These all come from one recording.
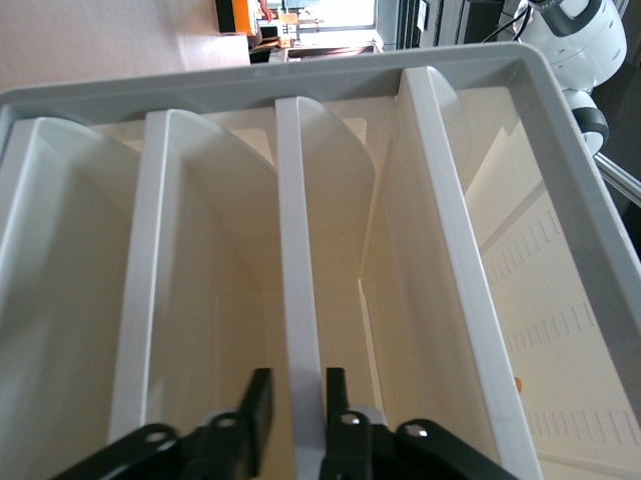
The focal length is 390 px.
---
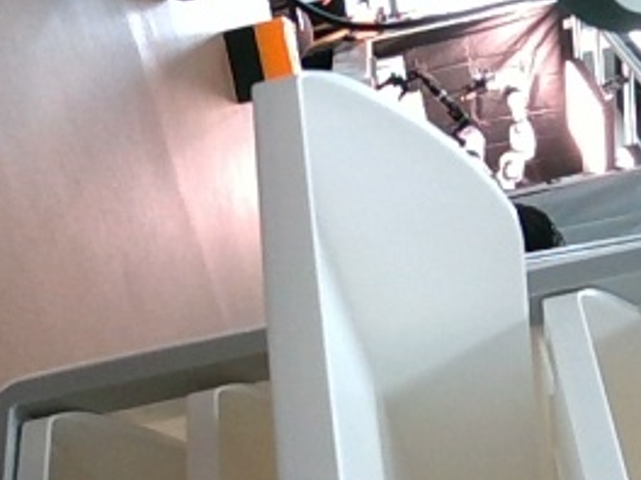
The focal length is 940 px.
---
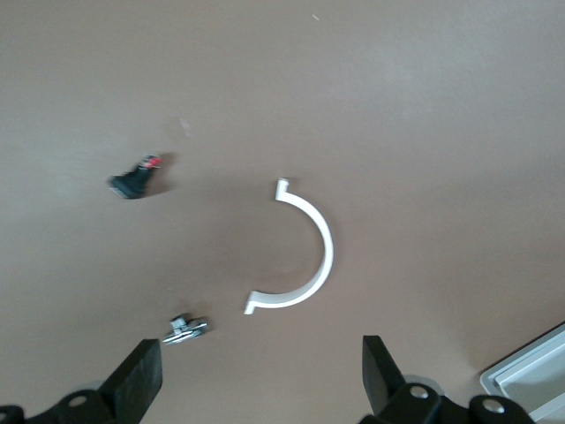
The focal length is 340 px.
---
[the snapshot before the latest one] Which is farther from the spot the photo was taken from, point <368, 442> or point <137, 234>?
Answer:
point <137, 234>
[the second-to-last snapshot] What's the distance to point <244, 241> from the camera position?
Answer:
around 908 millimeters
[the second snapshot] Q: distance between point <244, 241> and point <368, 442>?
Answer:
around 659 millimeters
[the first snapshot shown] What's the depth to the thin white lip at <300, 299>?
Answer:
around 159 millimeters
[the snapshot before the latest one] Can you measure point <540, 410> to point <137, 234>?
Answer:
around 326 millimeters
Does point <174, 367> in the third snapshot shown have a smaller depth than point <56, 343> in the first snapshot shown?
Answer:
no
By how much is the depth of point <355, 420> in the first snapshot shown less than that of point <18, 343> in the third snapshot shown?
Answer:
407 millimeters
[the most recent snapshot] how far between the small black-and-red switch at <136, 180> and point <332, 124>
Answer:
around 253 millimeters
